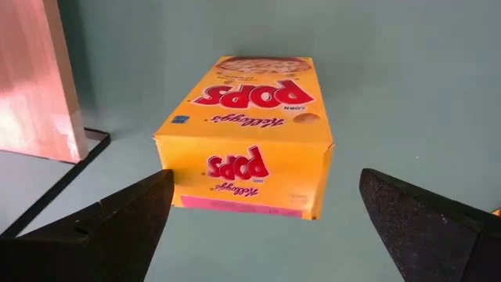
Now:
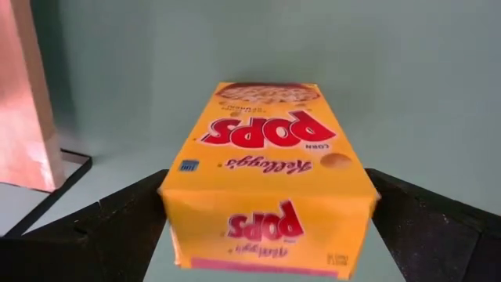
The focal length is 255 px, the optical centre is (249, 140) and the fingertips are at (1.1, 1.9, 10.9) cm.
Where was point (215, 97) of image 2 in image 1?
[214, 68]
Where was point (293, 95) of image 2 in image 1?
[285, 67]
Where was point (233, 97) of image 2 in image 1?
[230, 68]
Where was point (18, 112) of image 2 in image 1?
[46, 87]
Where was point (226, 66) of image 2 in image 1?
[227, 41]
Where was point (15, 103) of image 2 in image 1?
[43, 79]
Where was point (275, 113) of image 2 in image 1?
[265, 82]
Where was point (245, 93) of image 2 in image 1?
[242, 65]
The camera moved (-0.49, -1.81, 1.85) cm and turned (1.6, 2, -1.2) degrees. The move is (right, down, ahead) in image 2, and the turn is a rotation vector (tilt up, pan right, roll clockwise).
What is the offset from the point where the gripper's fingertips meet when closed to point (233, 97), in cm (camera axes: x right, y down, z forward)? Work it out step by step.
In image 1: (230, 68)
Lens distortion: small
Corrected for the turn = (230, 68) rotated by (-1.6, -2, 1.2) degrees = (223, 75)
Disparity in y = 75 - 97 = -22 px
Pixels from centre = 75 - 140 = -65 px
Depth = (focal length * move down - pixels from centre * move ahead) / disparity = (255 * (-1.81) - (-65) * 1.85) / (-22) = (-461.55 - (-120.25)) / (-22) = -341.3 / (-22) = 15.5 cm
Right of the camera = (x - centre x) * depth / focal length = (233 - 249) * 15.5 / 255 = -1.0 cm
Down from the camera = (y - centre y) * depth / focal length = (97 - 140) * 15.5 / 255 = -2.6 cm
From the fingertips = (right, down, depth) - fingertips = (-1.0, -2.6, 15.5) - (1.1, 1.9, 10.9) = (-2.1, -4.5, 4.6) cm
Between the fingers? no
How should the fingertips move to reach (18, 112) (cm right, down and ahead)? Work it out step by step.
In image 1: (46, 87)
Lens distortion: small
Corrected for the turn = (46, 87) rotated by (-1.6, -2, 1.2) degrees = (33, 89)
Disparity in y = 89 - 112 = -23 px
Pixels from centre = 89 - 140 = -51 px
Depth = (focal length * move down - pixels from centre * move ahead) / disparity = (255 * (-1.81) - (-51) * 1.85) / (-23) = (-461.55 - (-94.35)) / (-23) = -367.2 / (-23) = 16.0 cm
Right of the camera ≈ -14.7 cm
Down from the camera ≈ -1.8 cm
From the fingertips = (right, down, depth) - fingertips = (-14.7, -1.8, 16.0) - (1.1, 1.9, 10.9) = (-15.8, -3.7, 5.1) cm
Between the fingers? no
